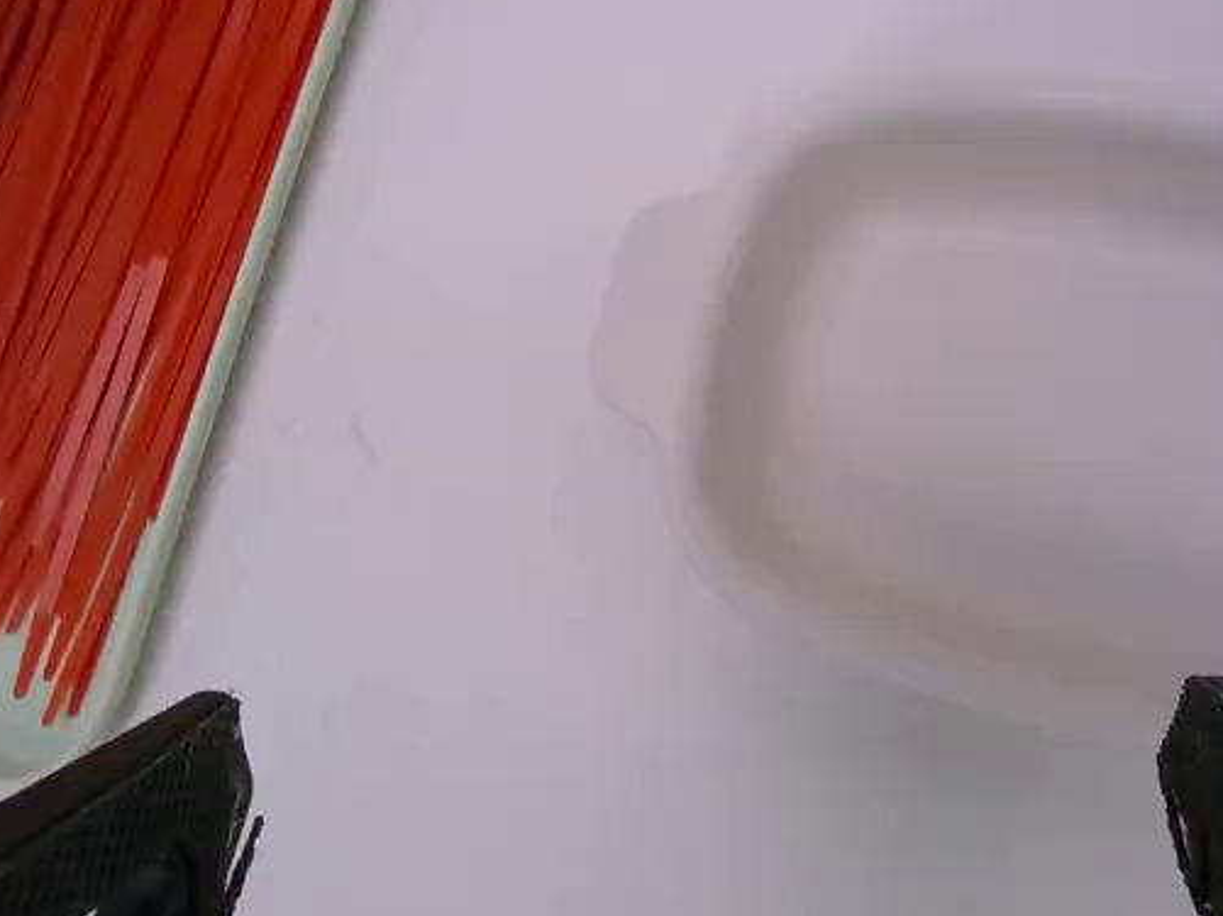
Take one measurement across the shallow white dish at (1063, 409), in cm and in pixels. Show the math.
Physical span ≈ 14.8 cm
Opposite edges: (1038, 103), (1038, 724)
Span in pixels = 724 - 103 = 621 px
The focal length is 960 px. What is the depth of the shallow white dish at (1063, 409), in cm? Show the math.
Distance from the camera = focal length * physical span / span in pixels = 960 * 14.8 / 621 = 22.9 cm
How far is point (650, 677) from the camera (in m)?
0.261
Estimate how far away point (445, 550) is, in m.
0.280
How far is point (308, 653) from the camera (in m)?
0.281
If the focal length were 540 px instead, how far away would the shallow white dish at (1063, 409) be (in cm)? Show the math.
Distance from the camera = focal length * physical span / span in pixels = 540 * 14.8 / 621 = 12.9 cm
